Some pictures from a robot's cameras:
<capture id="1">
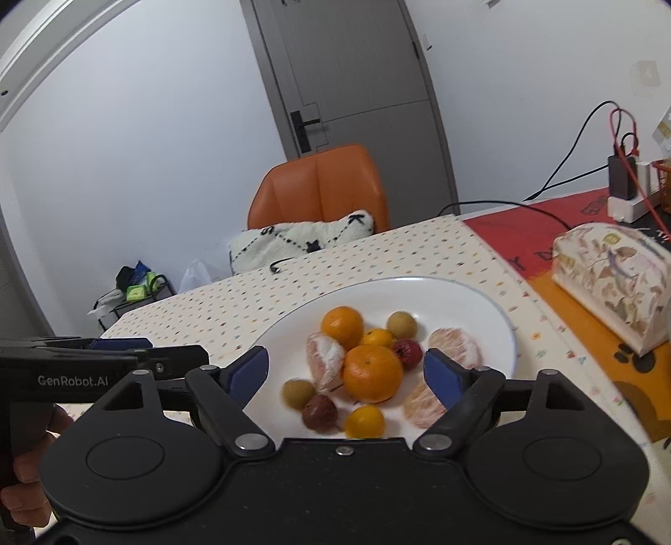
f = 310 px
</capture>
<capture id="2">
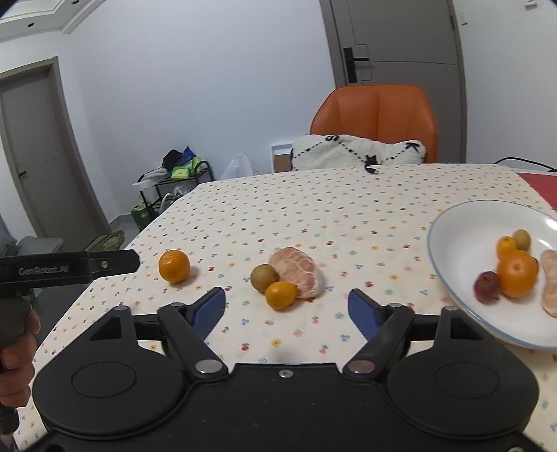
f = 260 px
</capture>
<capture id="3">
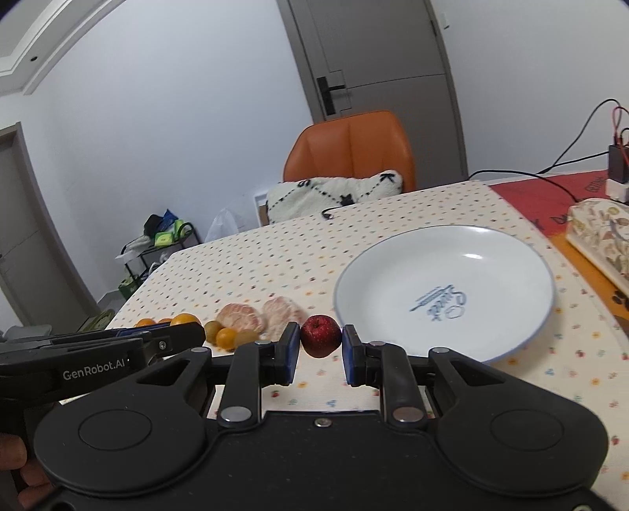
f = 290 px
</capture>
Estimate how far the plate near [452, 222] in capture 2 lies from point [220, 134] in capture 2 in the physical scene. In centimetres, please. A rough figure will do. 178 centimeters
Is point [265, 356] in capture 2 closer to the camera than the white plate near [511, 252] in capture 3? yep
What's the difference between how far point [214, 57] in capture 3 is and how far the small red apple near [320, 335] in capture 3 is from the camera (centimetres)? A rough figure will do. 125 centimeters
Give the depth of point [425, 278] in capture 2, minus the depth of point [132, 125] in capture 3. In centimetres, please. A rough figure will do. -135 centimeters
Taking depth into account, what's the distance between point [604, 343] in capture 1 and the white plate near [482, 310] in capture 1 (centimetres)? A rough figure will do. 11 centimeters
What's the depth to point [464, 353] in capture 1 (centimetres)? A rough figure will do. 19 centimeters
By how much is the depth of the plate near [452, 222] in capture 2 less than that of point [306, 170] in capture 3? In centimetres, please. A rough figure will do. 76 centimeters
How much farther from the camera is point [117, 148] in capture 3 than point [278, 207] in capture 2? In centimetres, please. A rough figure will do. 124 centimeters
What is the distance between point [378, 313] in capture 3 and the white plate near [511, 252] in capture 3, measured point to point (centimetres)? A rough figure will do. 15 centimeters
